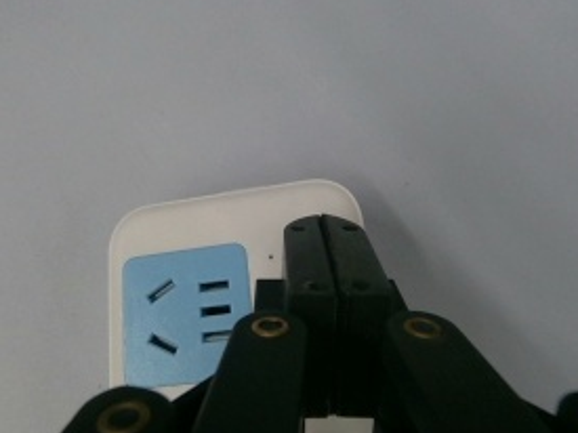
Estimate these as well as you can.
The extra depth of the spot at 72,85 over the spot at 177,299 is 5.9 cm.
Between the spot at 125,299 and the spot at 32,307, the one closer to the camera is the spot at 125,299.
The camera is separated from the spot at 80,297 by 15.2 cm.
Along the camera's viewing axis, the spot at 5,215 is 16.4 cm out.
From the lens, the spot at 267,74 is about 16.6 cm away.
